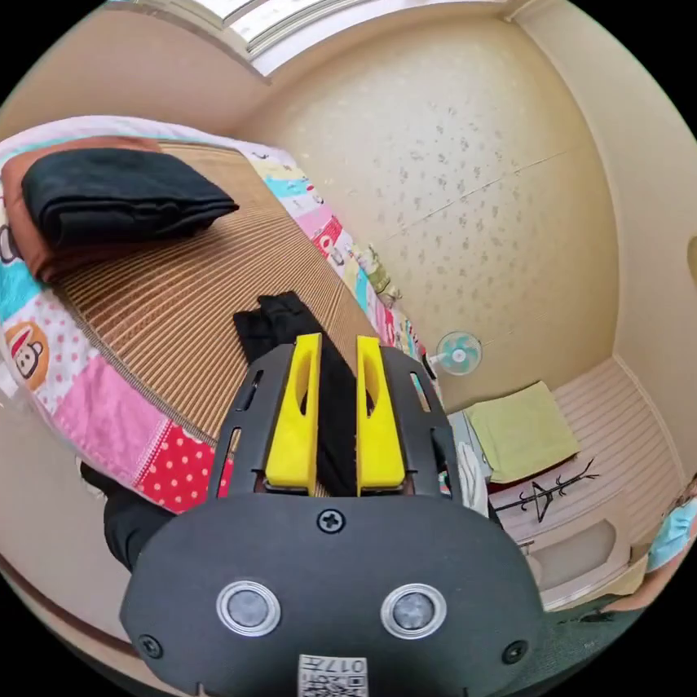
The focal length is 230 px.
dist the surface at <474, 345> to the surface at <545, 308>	112.3 cm.
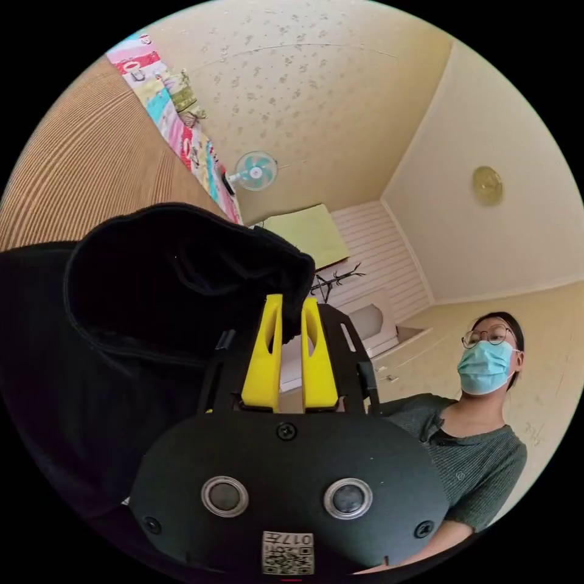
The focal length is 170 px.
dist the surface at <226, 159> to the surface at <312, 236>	180.2 cm.
